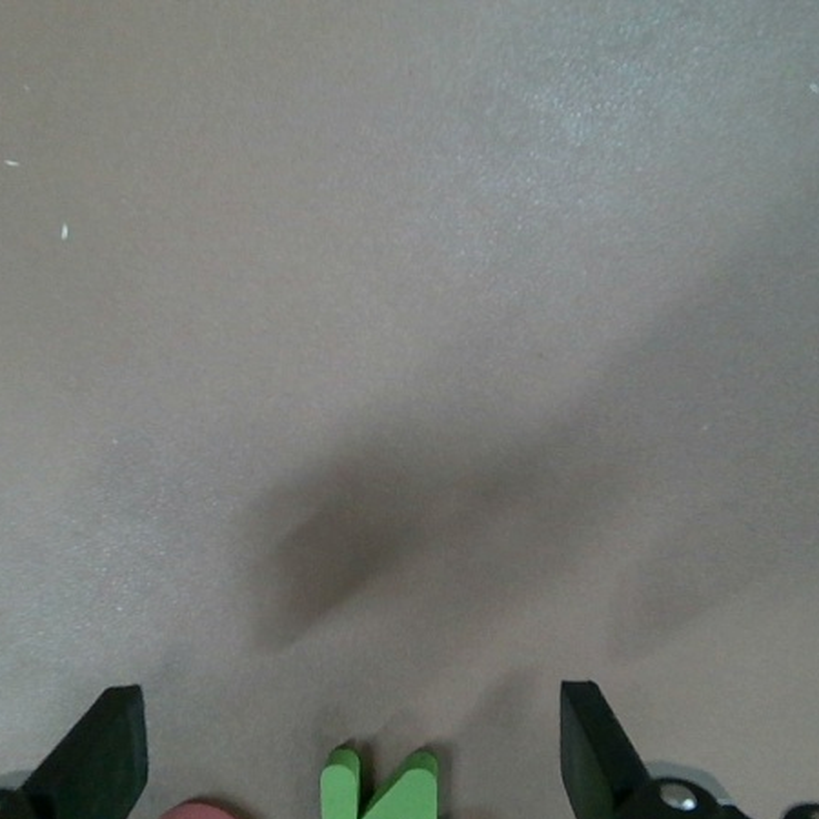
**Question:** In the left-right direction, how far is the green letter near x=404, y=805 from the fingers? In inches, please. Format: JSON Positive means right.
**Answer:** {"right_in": 0.5}

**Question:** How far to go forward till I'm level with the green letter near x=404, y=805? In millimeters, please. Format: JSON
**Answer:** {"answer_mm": 12}

